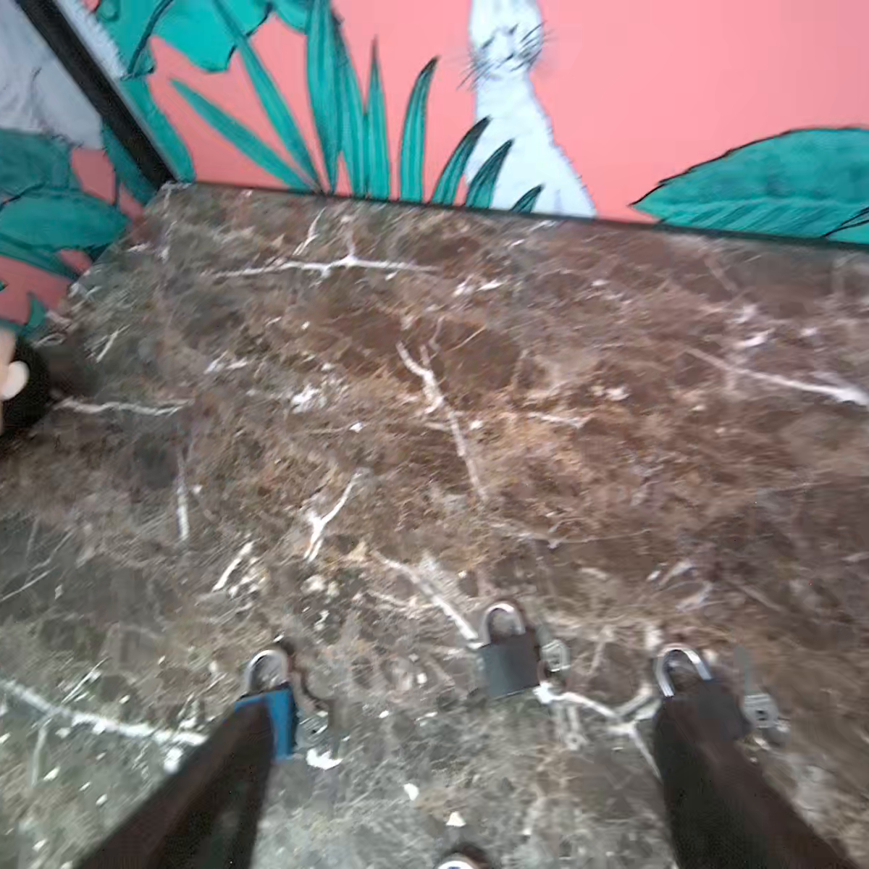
How much distance separates the camera from the black padlock @ 507,653 (meters)? Tell me briefly.
Roughly 0.286 meters from the viewpoint.
Which way, and how far, should the hand shift sideways to be centered on the black padlock @ 507,653 (meters)? Tell me briefly.
Should be 0.030 meters to the right.
